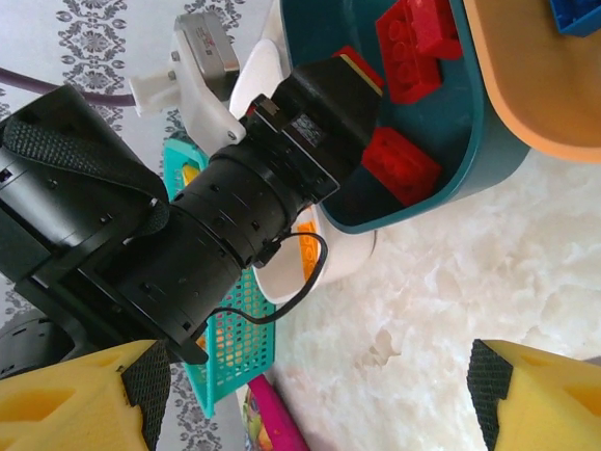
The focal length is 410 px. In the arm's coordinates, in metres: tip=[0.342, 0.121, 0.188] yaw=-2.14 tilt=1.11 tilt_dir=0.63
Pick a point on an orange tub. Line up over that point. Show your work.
Orange tub: pixel (525, 93)
Spot straight below the gripper: right of the picture
Gap right in the picture ~ -0.037 m
Gap up in the picture ~ 0.073 m
Picture right, in the arm's axes = (cos(yaw), sin(yaw)) = (cos(-2.14), sin(-2.14)) = (-0.539, -0.842)
Picture up, in the arm's axes = (-sin(yaw), cos(yaw)) = (0.842, -0.539)
Move = gap right * picture right + gap up * picture up = -0.037 * (-0.539, -0.842) + 0.073 * (0.842, -0.539) = (0.081, -0.008) m
New position = tip + move = (0.342, 0.121) + (0.081, -0.008) = (0.423, 0.113) m
Length of the move = sqrt(0.081**2 + (-0.008)**2) = 0.081 m
Lined up already (within 0.02 m)? 0.081 >= 0.02, so no
